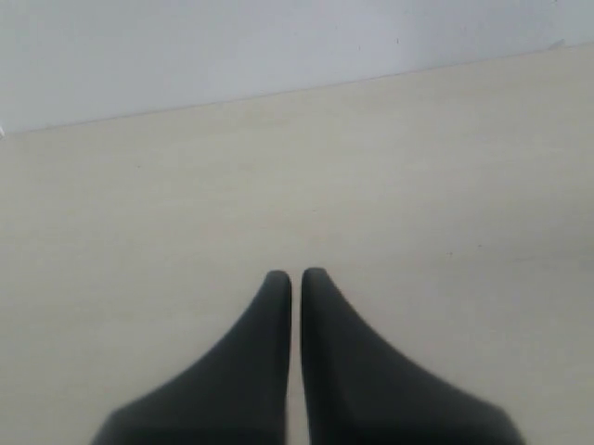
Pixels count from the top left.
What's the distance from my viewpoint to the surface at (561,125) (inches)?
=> 19.0 inches
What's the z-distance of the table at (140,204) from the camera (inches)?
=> 19.5 inches
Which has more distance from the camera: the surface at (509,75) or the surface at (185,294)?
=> the surface at (509,75)
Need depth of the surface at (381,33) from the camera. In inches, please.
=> 25.0 inches
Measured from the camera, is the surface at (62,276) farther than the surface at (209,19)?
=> no
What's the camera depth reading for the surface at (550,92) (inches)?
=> 21.5 inches
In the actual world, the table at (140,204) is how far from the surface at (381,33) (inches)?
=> 15.6 inches
